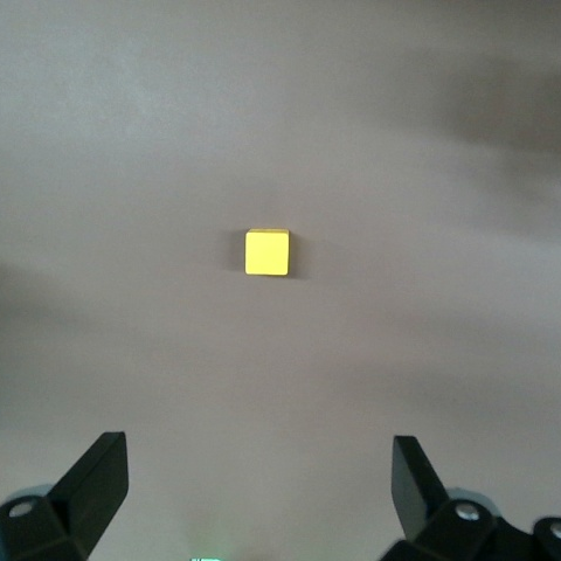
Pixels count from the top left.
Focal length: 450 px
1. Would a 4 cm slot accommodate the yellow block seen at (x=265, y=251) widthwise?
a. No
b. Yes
a.
